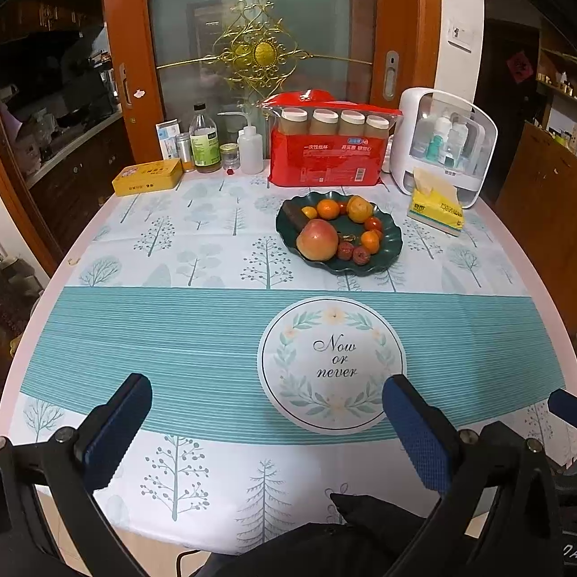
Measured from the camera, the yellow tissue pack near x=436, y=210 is 50.2 cm away.
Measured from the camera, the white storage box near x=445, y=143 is 51.7 cm away.
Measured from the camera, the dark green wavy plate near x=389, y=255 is 44.7 cm away.
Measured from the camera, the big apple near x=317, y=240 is 40.3 cm away.
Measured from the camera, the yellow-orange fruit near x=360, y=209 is 49.2 cm away.
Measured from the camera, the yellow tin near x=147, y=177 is 62.1 cm away.
